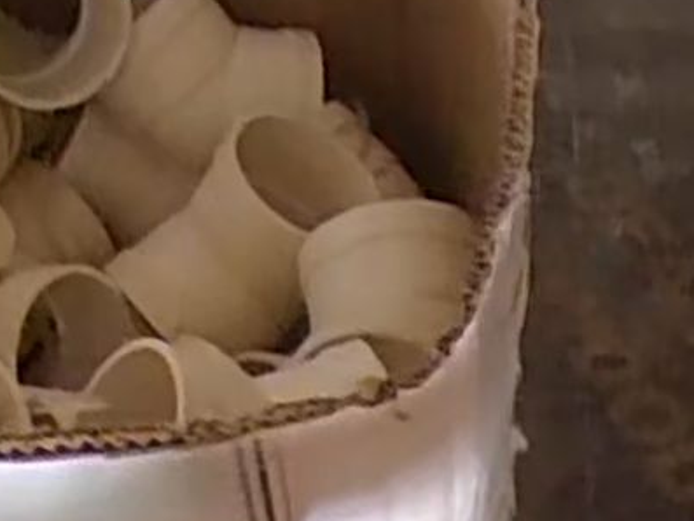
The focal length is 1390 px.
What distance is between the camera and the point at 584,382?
3.035 feet

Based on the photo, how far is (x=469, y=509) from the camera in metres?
0.483

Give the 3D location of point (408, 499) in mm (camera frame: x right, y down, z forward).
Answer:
(20, 79, 456)

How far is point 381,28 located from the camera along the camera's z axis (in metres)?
0.802

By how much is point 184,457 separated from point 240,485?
28 millimetres

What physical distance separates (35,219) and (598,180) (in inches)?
19.07

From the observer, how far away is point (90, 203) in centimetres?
75.8

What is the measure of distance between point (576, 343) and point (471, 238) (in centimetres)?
41.3

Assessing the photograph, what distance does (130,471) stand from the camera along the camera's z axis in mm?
385

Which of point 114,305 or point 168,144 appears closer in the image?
point 114,305

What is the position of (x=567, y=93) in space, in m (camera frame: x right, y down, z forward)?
(0.180, -0.136, 1.148)

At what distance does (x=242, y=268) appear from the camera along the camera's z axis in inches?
25.40

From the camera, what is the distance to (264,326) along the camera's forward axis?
65.8cm

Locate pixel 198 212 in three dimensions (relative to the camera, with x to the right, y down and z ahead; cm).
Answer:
(-6.9, -2.2, 64.4)

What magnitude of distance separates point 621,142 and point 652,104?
66 mm

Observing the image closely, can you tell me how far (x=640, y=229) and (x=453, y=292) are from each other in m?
0.503

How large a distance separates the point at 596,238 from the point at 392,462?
0.624m

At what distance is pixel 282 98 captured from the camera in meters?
0.721

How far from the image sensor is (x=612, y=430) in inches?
35.56
